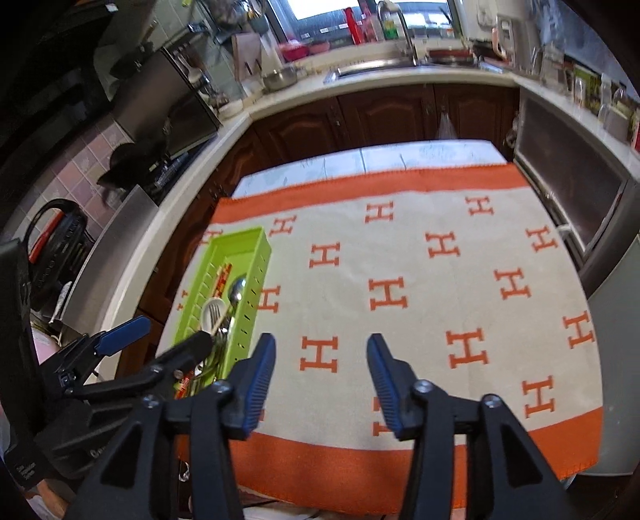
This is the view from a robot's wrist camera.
depth from camera for the point at (396,168)
Report lengths in cm. Roughly is fine.

45 cm

depth from camera for the point at (481,210)
Report lengths in cm. Roughly is fine.

32 cm

depth from camera for the point at (348,265)
Report lengths in cm. Roughly is fine.

34 cm

depth from camera for the point at (387,233)
Report lengths in cm. Roughly is fine.

35 cm

depth from camera for the point at (516,273)
Report lengths in cm. Roughly is fine.

25 cm

depth from camera for the point at (411,169)
Report lengths in cm. Roughly is fine.

42 cm

Depth of the point at (237,162) from the viewer (cm)? Roughly is fine.

75 cm

